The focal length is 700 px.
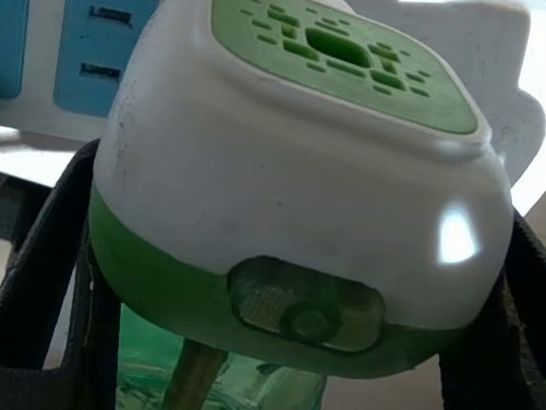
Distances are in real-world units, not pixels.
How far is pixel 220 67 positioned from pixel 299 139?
0.042 ft

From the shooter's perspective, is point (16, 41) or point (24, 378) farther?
point (16, 41)

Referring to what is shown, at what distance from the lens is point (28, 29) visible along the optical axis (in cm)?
14.3

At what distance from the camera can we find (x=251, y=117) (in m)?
0.083

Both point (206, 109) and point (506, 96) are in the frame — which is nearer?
point (206, 109)

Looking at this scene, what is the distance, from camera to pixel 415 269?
0.089 metres

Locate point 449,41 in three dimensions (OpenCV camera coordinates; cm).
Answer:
(4.0, -3.8, 16.8)

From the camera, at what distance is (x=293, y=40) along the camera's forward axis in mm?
97

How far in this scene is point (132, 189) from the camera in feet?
0.281

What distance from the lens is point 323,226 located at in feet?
0.279

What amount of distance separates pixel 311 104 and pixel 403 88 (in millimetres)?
18

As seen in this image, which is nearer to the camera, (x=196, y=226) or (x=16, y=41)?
(x=196, y=226)

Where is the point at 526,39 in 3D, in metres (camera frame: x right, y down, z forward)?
(0.059, -0.039, 0.171)

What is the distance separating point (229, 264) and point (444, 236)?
1.04 inches

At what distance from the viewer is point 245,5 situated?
0.332ft

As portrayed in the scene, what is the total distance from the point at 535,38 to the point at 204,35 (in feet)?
0.361

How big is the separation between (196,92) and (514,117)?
0.123 m

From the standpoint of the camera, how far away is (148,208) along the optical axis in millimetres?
85

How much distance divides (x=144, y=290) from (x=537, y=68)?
0.413 ft

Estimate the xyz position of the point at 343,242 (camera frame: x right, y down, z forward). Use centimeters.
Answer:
(0.8, 0.4, 8.6)

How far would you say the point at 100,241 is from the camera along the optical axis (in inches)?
3.63
